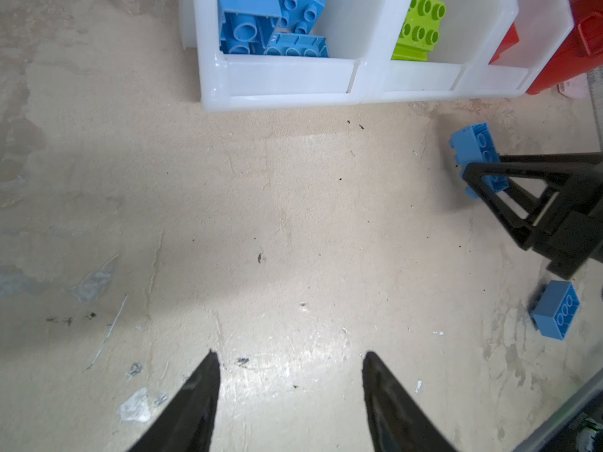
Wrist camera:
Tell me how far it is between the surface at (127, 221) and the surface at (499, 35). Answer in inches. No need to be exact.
12in
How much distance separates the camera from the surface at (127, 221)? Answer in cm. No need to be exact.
15cm
